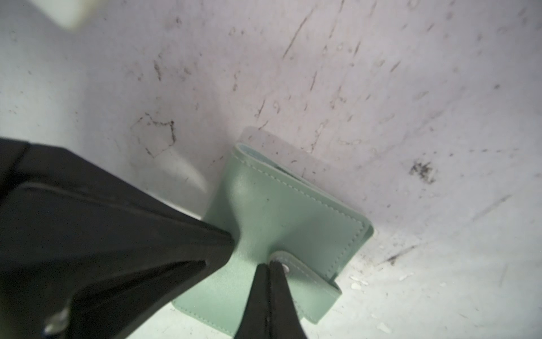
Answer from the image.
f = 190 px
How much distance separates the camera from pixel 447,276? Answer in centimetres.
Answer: roughly 10.5 centimetres
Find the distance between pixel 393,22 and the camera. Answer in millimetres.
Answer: roughly 76 millimetres
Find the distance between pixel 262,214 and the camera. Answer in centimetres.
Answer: roughly 9.5 centimetres
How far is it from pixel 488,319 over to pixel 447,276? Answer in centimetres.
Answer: roughly 3.7 centimetres
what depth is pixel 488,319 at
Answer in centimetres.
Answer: roughly 10.9 centimetres
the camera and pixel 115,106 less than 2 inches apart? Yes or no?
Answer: no
